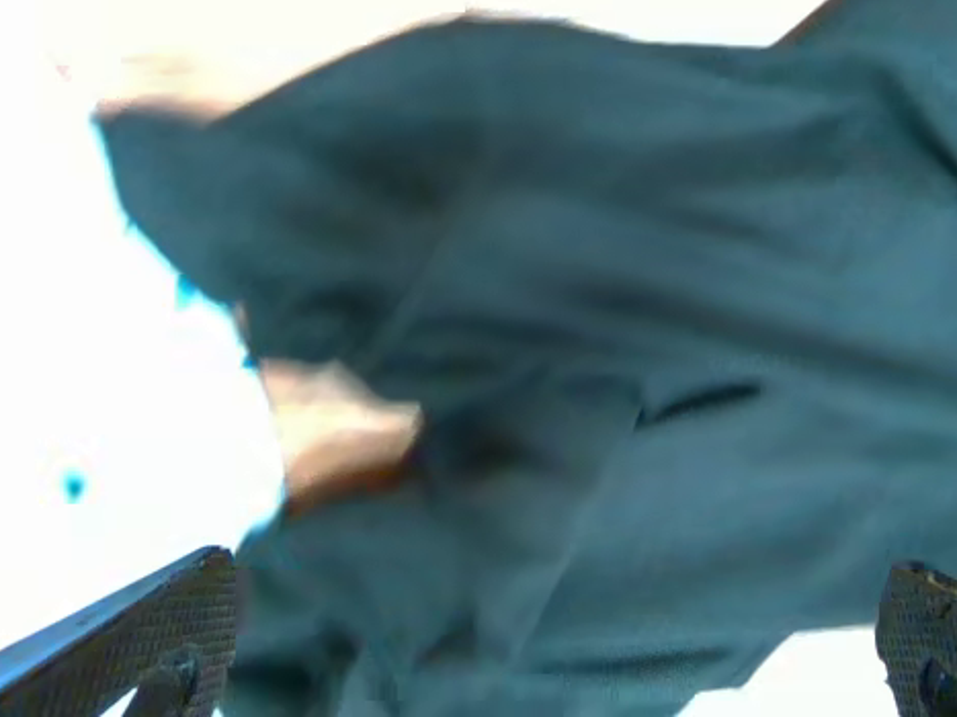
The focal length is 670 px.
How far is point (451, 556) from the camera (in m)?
0.324
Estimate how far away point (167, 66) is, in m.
0.264
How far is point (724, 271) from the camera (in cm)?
29.1
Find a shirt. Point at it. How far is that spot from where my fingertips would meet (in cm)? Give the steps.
Where the fingertips would meet: at (559, 585), depth ≈ 9.5 cm
Shirt: at (730, 349), depth ≈ 30.1 cm
Forward = object depth − fingertip depth = 30.1 − 9.5 = 20.6 cm
Right of the fingertips ≈ 7.5 cm
Down from the fingertips ≈ -3.4 cm
Total distance = √(forward² + right² + down²) = √(20.6² + 7.5² + (-3.4)²) = 22.2 cm
